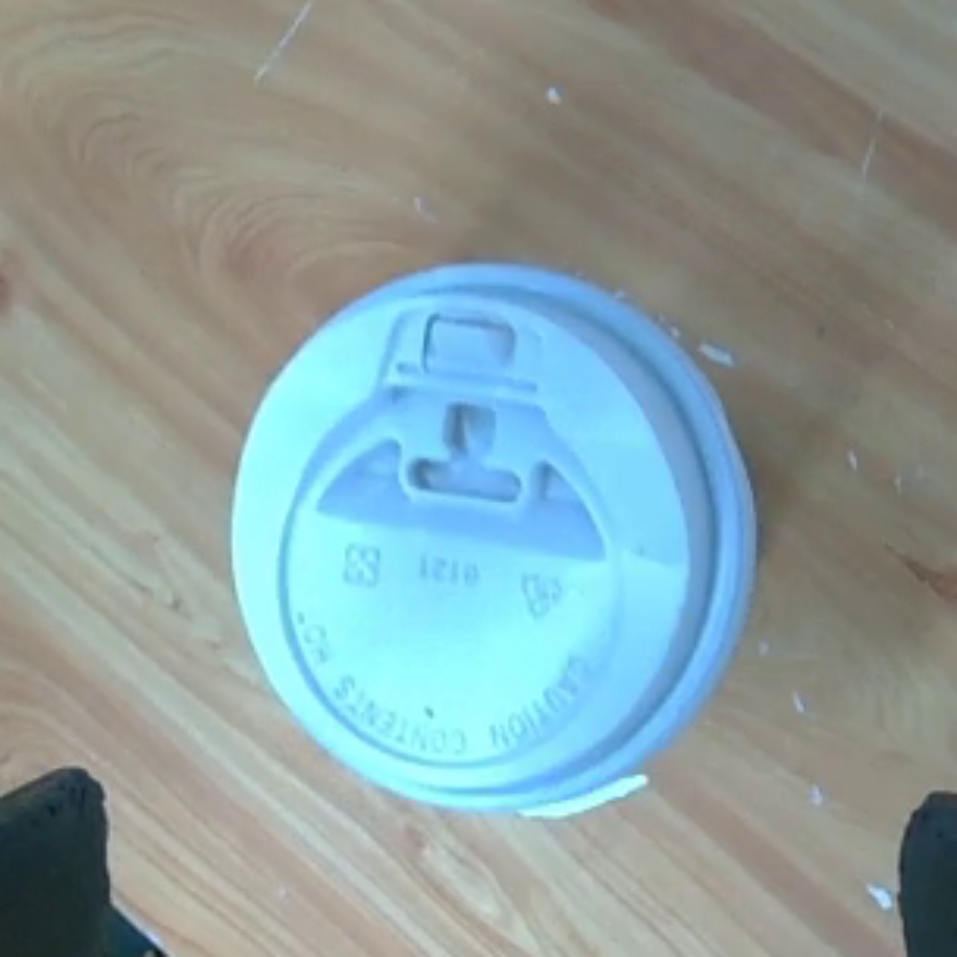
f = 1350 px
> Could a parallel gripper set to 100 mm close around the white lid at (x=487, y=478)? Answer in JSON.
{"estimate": true}
